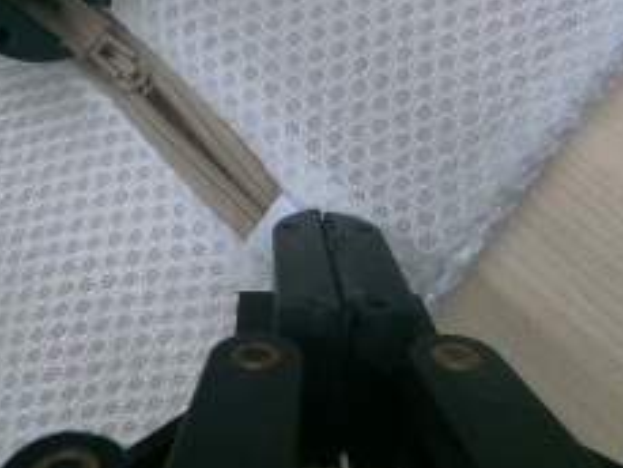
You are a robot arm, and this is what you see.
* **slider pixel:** (121, 63)
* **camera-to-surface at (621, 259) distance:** 110 millimetres
